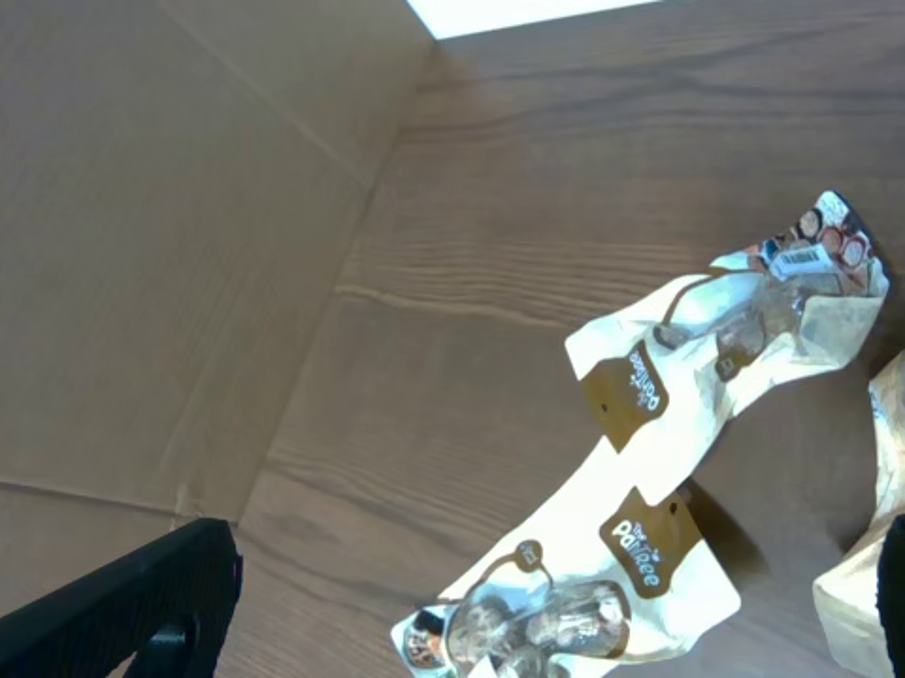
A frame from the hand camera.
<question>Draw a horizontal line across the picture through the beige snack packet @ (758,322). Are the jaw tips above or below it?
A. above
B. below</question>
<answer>B. below</answer>
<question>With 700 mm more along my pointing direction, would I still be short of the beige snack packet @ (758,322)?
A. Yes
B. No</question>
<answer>B. No</answer>
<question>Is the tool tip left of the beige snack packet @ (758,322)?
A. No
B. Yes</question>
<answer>B. Yes</answer>
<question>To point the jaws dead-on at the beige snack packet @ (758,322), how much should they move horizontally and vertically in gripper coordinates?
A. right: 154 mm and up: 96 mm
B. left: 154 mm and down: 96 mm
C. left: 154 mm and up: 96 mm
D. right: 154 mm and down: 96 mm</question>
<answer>D. right: 154 mm and down: 96 mm</answer>
